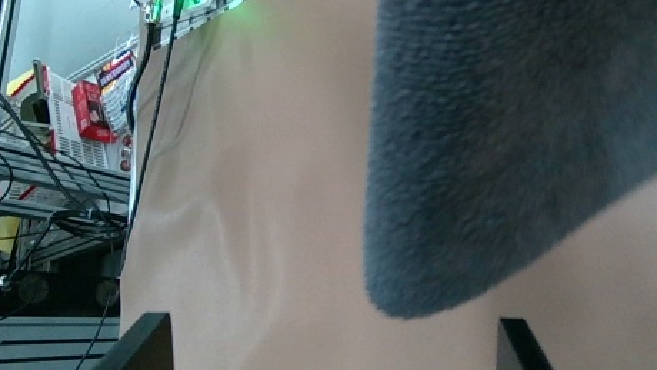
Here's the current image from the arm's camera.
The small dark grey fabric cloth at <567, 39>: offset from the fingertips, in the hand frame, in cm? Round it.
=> 5 to the right, 8 up and 5 back
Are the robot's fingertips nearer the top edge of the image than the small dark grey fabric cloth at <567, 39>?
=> no
